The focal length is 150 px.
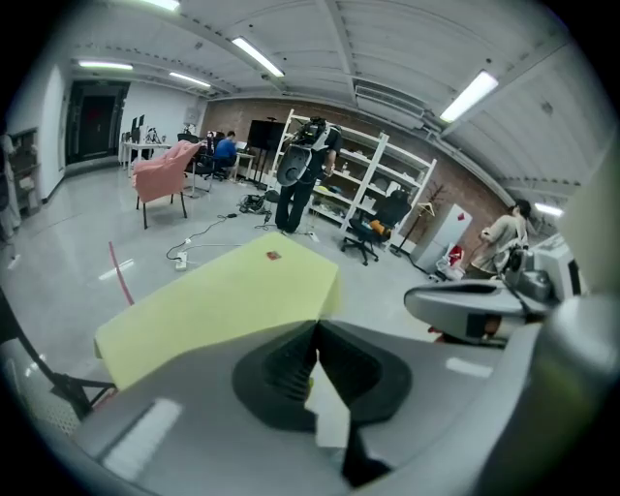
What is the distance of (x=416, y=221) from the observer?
2591 mm

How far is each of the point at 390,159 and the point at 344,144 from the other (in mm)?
1064

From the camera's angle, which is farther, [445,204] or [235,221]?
[445,204]

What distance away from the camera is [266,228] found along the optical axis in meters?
1.865

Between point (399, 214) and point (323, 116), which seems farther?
point (323, 116)

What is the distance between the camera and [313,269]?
76.8 cm

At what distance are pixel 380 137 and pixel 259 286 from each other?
300.0cm

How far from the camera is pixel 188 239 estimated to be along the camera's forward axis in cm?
113.5

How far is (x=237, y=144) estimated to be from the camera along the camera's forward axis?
3.371m

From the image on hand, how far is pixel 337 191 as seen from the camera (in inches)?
111.04

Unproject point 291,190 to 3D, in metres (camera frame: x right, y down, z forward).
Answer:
(-0.285, -0.700, 1.674)

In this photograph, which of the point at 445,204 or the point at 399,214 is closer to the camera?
the point at 399,214

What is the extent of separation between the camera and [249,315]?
431mm

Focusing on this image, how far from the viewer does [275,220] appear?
187.0cm

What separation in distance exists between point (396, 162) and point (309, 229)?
2.375 metres

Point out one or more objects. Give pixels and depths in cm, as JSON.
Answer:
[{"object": "cloth", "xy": [213, 300], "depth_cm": 41.4}, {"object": "person", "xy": [299, 193], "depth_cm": 164.3}]

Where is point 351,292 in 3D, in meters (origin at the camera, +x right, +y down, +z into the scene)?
(0.355, 0.428, 1.376)

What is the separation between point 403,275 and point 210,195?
3.501 meters
